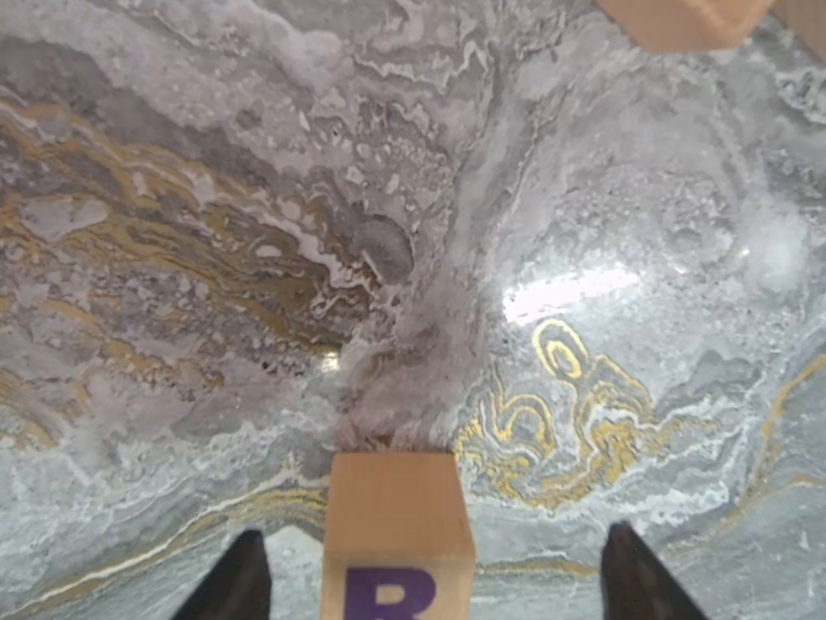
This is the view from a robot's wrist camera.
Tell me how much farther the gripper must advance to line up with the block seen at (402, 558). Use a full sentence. The forward offset of the block seen at (402, 558) from the gripper's fingertips along the tool axis is 0.008m.
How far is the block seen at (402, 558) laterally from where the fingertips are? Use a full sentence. To line the gripper up with the block seen at (402, 558), it needs to move 0.007m to the left.
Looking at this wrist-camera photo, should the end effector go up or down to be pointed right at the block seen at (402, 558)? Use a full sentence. Aiming the end effector at the block seen at (402, 558) requires, in the camera image, a move down.
